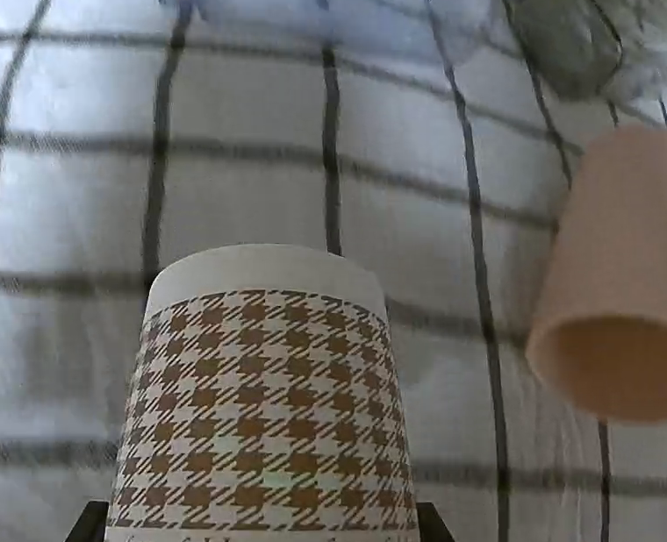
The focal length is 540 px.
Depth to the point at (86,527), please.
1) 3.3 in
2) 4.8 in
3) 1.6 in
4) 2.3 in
1
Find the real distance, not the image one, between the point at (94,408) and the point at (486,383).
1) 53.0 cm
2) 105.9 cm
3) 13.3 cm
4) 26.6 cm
3
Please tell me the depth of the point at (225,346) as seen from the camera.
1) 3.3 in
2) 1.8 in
1
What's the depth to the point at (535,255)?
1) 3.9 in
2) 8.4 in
2
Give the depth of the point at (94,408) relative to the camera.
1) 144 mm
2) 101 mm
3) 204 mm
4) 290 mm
1
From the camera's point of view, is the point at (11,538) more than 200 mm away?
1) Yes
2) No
2
